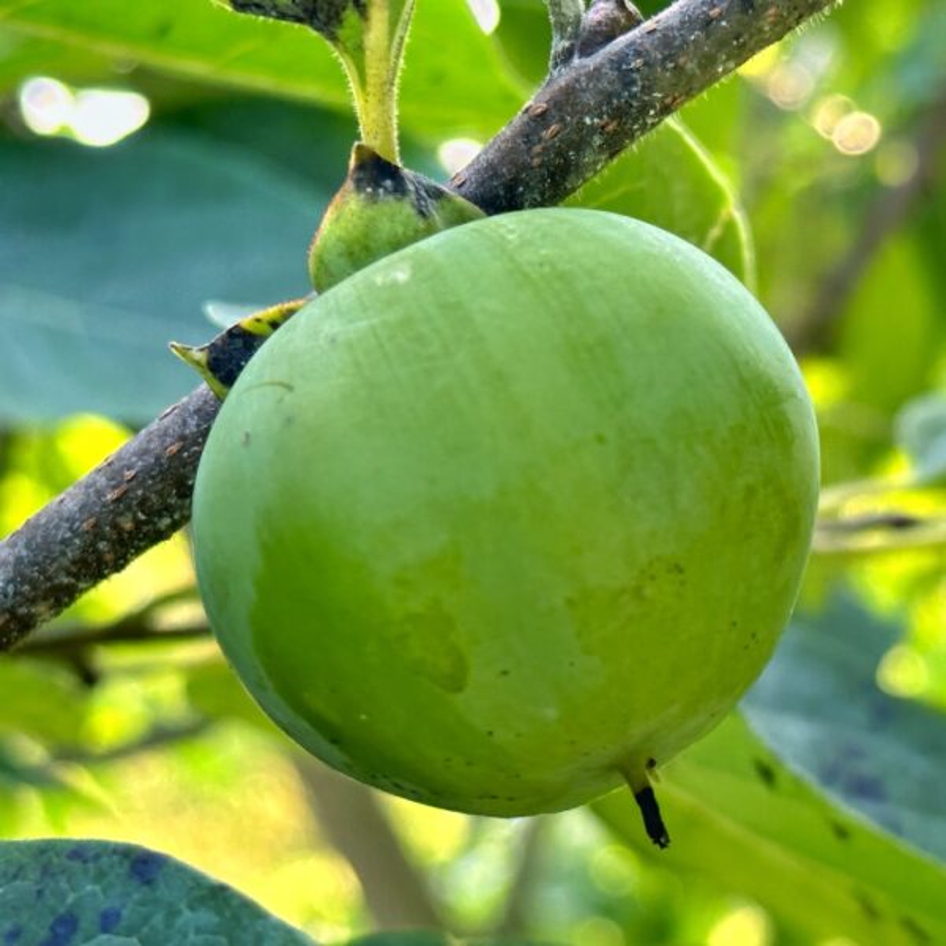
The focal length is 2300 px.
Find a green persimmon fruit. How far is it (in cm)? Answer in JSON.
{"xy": [511, 513], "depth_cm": 17.6}
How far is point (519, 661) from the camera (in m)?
0.178
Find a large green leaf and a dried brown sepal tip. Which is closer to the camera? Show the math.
Large green leaf: pixel (785, 845), depth ≈ 29.7 cm
Dried brown sepal tip: pixel (234, 346), depth ≈ 20.1 cm
Comparison: 20.1 < 29.7
Answer: dried brown sepal tip
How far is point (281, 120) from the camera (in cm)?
39.1
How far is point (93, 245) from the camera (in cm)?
37.7
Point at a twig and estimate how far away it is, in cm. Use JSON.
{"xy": [109, 637], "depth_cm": 33.2}
